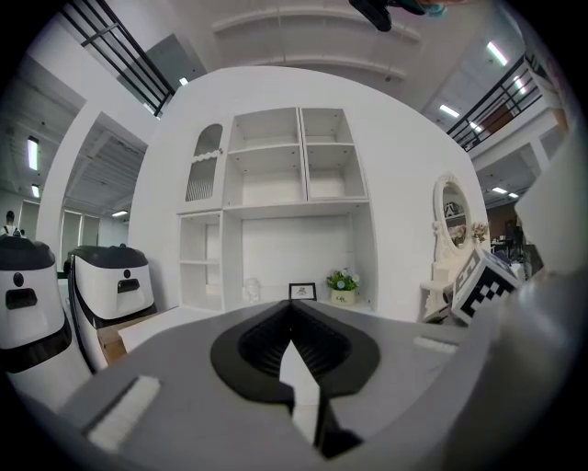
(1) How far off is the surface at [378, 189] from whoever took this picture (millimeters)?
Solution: 814 mm
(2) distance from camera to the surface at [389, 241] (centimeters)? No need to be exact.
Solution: 77 cm
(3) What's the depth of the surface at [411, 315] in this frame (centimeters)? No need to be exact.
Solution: 69 cm
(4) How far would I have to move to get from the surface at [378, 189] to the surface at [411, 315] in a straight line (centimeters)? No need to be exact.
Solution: 90 cm
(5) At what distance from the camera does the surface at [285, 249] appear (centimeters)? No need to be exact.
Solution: 83 cm
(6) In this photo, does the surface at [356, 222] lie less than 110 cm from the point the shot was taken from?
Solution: yep
